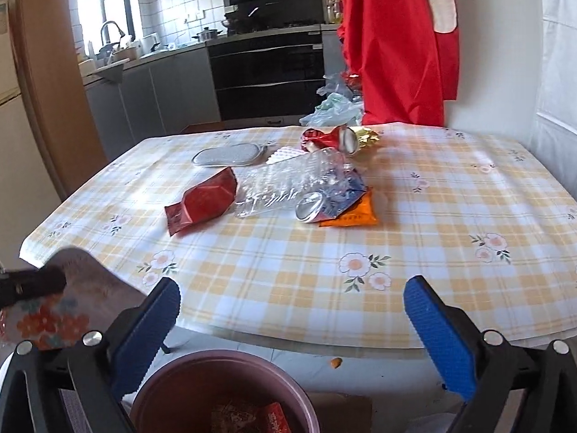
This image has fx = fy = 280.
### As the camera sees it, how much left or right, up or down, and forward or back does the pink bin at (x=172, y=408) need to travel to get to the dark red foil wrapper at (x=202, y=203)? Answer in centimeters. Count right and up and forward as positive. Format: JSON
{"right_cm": 4.3, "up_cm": 31.5, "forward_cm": 11.1}

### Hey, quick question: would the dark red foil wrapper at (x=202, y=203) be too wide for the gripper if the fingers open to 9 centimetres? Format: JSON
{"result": false}

